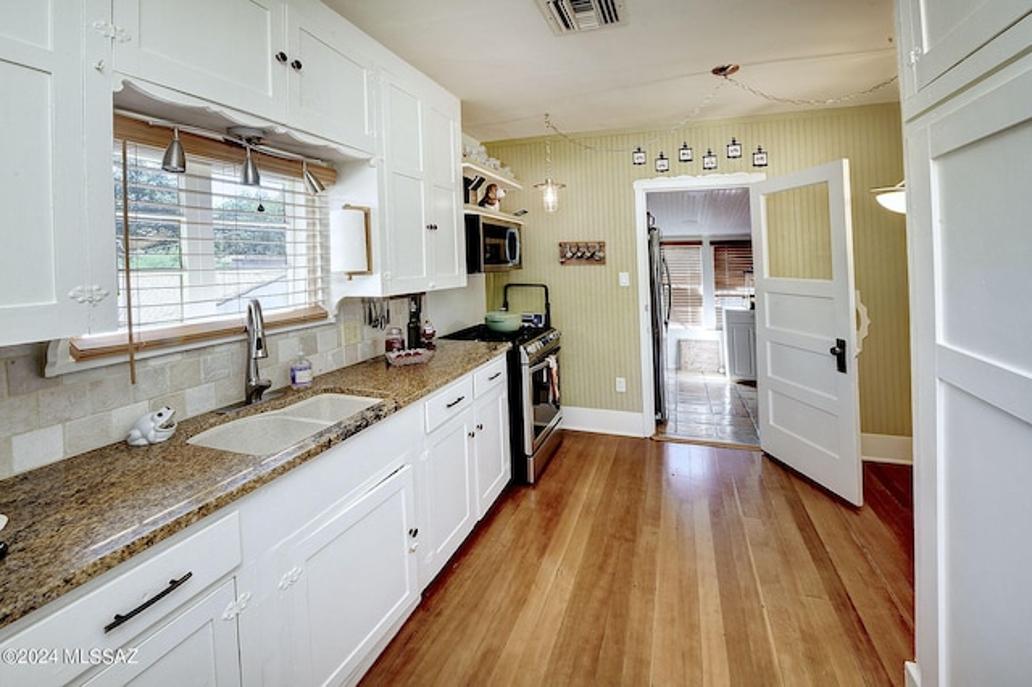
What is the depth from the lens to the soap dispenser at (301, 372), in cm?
199.9
